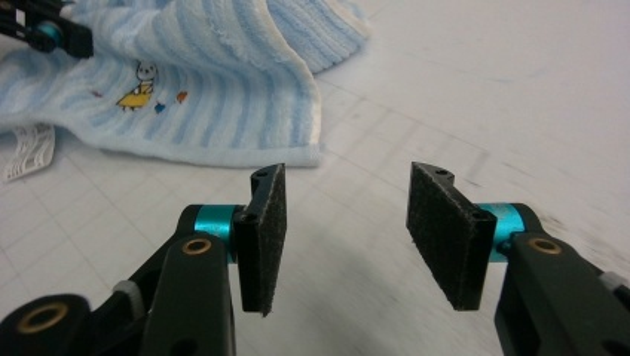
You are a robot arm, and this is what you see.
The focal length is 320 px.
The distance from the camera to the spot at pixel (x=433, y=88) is 0.20 m.
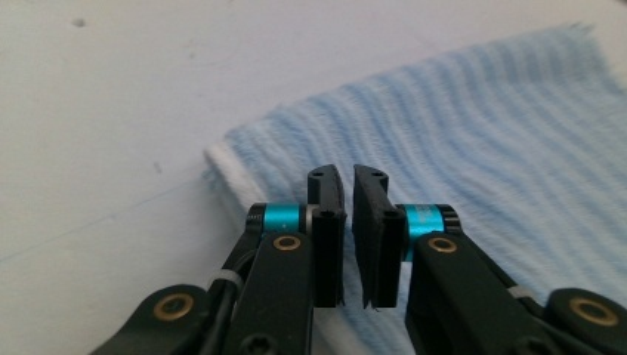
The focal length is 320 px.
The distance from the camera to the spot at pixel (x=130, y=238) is 0.11 m.
